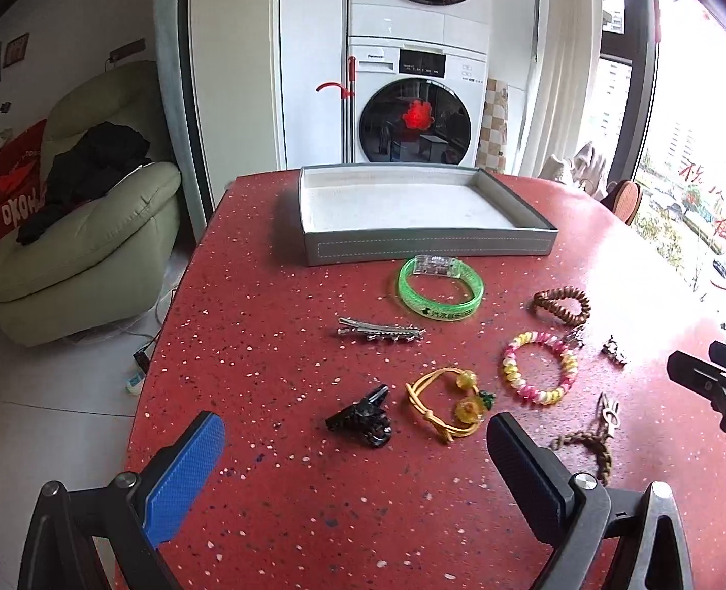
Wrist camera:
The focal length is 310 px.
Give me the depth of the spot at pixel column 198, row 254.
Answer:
315 mm
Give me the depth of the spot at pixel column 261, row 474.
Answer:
149 mm
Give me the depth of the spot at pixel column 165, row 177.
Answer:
786 mm
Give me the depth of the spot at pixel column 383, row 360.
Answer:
213 mm
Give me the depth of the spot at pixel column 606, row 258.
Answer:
351 mm
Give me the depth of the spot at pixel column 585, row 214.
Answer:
468 mm
